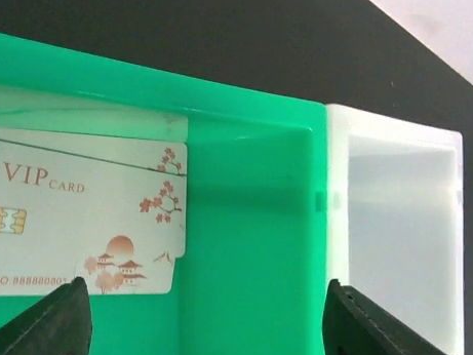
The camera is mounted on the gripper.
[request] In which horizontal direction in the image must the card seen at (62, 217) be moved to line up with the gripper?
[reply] Right
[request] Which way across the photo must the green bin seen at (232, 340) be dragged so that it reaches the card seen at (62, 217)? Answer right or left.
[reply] Left
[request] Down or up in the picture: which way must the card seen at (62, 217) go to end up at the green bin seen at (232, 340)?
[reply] Down
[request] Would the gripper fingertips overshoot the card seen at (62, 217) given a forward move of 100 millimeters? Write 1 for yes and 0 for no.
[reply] 1
